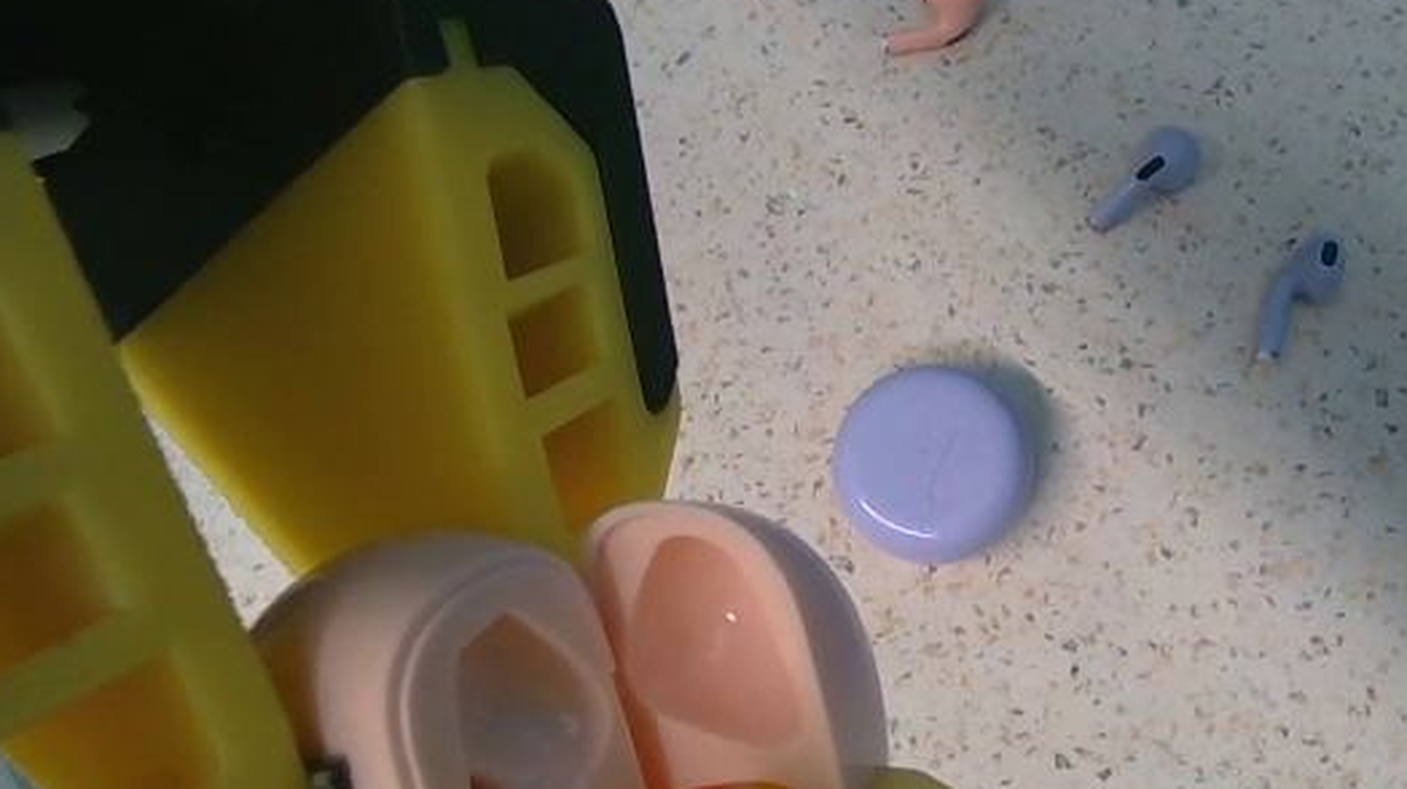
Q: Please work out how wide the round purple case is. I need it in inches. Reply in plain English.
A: I'd put it at 2 in.
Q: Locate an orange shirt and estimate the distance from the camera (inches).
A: I don't see an orange shirt.
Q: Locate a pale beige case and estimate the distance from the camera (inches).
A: 549,728, 3 in
